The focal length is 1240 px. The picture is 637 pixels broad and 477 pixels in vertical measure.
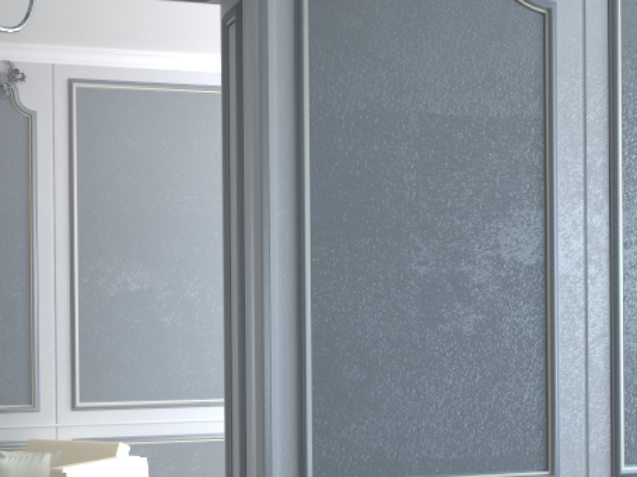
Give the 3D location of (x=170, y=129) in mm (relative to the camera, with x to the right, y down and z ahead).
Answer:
(-845, -618, 7107)

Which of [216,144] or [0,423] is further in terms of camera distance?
[216,144]

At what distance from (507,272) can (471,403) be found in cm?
40

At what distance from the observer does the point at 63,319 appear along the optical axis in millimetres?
6837

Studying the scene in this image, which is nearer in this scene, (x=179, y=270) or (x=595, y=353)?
(x=595, y=353)

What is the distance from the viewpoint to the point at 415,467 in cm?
355

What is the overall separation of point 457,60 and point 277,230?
0.74 meters

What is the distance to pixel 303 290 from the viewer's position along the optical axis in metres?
3.46

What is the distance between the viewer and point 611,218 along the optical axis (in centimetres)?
380

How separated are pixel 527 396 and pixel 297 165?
97cm

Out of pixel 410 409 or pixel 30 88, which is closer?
pixel 410 409

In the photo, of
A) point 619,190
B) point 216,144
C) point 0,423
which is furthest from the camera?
point 216,144

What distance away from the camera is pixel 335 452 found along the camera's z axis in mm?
3469

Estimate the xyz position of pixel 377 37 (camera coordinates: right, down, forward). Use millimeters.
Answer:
(167, -572, 3590)

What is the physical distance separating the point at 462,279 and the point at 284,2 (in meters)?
0.94

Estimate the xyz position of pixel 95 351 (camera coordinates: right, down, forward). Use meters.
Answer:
(-1.24, 0.63, 6.88)

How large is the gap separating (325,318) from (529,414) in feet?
2.31

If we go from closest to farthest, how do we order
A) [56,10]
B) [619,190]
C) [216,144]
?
[619,190] → [56,10] → [216,144]

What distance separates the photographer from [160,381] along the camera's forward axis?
275 inches

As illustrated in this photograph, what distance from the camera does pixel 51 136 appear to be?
6.89 metres

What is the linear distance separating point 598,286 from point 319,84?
1053 mm

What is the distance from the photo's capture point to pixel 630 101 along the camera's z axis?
12.6 feet

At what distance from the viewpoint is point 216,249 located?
715 centimetres
